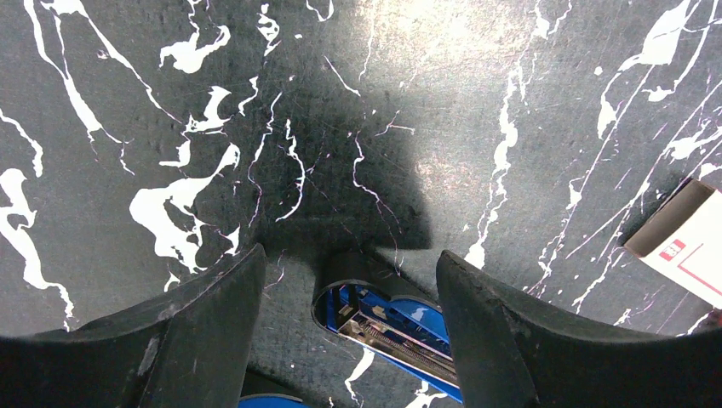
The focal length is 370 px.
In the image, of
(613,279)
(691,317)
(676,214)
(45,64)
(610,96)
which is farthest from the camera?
(691,317)

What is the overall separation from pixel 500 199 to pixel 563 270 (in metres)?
0.056

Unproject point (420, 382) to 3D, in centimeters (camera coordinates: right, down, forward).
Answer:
(3.6, 9.6, 20.1)

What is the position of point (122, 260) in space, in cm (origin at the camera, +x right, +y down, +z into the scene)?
(-9.2, 2.1, 14.5)

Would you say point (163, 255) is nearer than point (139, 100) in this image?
No

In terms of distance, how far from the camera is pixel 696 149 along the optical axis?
14.8 centimetres

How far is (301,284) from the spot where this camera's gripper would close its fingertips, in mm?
28

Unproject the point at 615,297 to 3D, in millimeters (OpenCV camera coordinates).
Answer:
(133, 46, 185)

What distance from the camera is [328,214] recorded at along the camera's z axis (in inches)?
5.70

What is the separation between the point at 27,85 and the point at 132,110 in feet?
0.098

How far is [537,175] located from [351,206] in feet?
0.247

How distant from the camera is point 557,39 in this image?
12.2 cm

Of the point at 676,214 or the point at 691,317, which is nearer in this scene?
the point at 676,214

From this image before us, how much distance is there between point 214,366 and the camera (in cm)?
9.6

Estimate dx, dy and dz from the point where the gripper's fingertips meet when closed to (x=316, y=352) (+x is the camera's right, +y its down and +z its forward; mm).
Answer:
(-16, 54, 31)

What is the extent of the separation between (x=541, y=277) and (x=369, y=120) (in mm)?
114

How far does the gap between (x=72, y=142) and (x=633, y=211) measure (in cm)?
22.1

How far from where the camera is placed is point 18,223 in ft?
0.436

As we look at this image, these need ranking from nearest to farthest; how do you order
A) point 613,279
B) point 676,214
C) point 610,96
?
1. point 610,96
2. point 676,214
3. point 613,279

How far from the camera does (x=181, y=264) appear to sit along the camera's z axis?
149mm

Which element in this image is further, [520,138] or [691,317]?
[691,317]

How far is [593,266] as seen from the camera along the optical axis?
173 millimetres

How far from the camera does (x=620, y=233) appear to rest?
0.542ft

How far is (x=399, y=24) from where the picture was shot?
11.5cm

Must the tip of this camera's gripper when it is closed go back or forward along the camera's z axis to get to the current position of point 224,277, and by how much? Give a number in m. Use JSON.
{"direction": "back", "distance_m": 0.043}

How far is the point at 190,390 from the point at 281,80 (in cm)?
9.2

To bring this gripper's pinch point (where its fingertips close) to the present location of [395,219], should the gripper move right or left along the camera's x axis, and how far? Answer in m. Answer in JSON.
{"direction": "right", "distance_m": 0.019}
